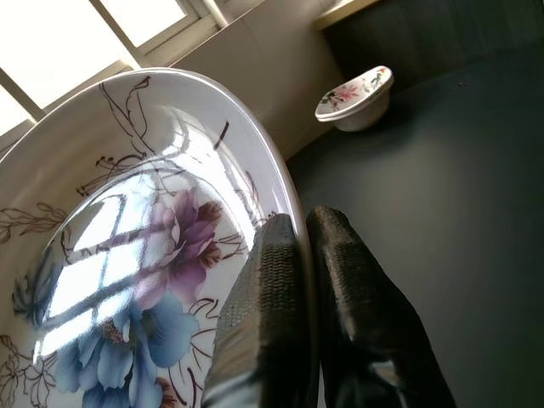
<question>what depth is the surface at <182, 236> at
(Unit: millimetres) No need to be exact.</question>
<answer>about 129 mm</answer>
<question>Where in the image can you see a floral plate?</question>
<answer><128, 255></answer>
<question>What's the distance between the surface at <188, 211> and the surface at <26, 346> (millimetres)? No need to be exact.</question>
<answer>about 98 mm</answer>
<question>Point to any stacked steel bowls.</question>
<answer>not in the image</answer>
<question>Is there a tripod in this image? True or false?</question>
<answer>false</answer>
